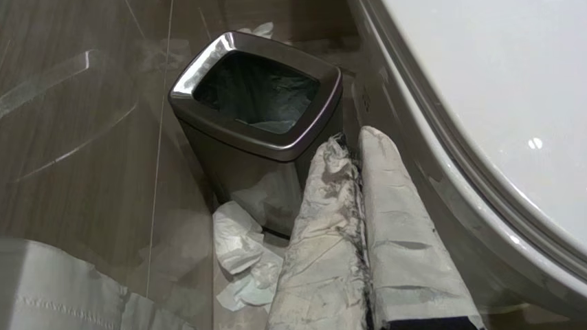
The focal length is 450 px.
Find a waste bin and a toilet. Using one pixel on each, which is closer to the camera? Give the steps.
Waste bin: pixel (256, 91), depth ≈ 76.8 cm
Toilet: pixel (552, 84), depth ≈ 41.3 cm
Compare the depths: 41.3 < 76.8
Answer: toilet
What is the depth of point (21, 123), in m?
0.336
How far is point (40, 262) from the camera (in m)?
0.175
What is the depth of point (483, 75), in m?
0.428
